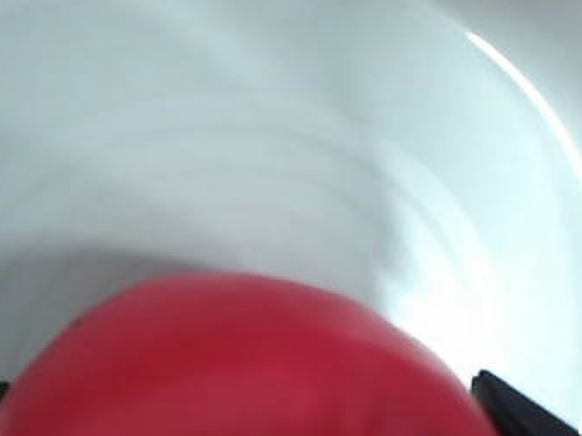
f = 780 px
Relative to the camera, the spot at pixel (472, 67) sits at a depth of 12.7cm.
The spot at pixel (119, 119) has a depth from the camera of 12.1cm.
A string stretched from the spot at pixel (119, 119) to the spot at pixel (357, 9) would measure 4.1cm.
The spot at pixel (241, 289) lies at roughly 9.8cm from the camera.
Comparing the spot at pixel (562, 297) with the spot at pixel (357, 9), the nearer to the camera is the spot at pixel (357, 9).
